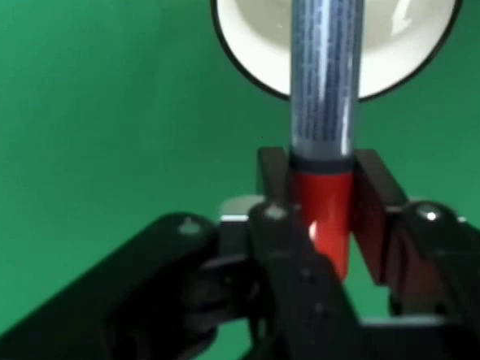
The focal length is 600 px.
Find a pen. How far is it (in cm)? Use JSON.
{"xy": [327, 52], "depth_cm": 14.8}
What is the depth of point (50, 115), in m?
0.378
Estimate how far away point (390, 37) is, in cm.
24.3
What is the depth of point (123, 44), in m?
0.347
